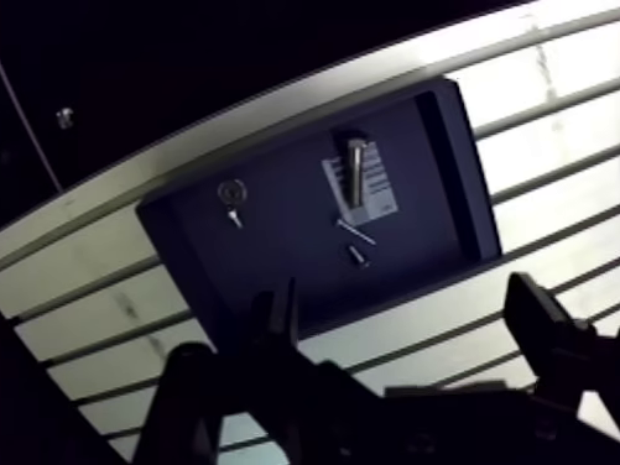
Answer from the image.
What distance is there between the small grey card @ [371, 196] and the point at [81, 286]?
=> ~0.230 m
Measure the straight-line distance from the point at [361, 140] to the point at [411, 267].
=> ~0.103 m
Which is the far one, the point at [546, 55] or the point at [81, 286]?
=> the point at [81, 286]
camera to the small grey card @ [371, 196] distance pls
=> ~0.307 m
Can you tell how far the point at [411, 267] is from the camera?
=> ~0.329 m
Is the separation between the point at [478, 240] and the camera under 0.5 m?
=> yep
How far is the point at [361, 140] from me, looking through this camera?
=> ~0.278 m
